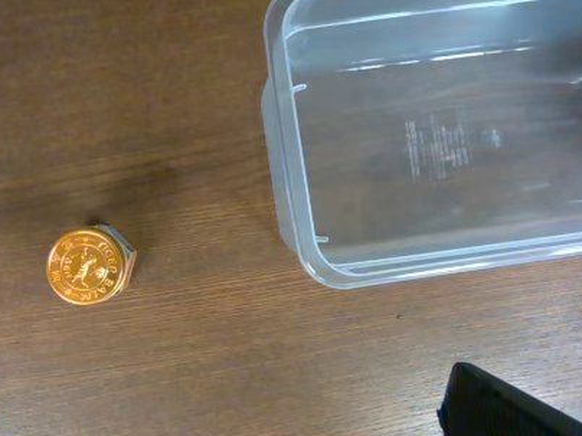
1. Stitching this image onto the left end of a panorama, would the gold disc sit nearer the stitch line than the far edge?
no
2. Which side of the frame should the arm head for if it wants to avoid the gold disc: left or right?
right
